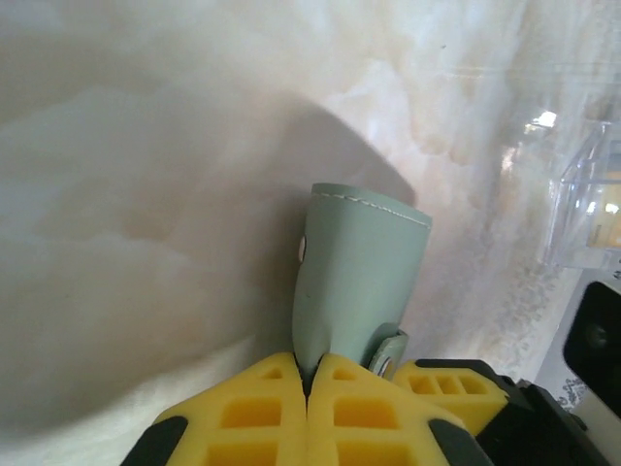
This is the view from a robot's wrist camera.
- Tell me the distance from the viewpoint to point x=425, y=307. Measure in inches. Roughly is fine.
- 7 inches
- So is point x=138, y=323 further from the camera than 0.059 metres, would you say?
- Yes
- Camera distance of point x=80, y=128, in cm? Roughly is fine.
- 6 centimetres
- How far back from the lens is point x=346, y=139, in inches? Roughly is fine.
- 4 inches
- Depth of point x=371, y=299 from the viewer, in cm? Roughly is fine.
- 11 centimetres
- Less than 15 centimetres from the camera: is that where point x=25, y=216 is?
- Yes
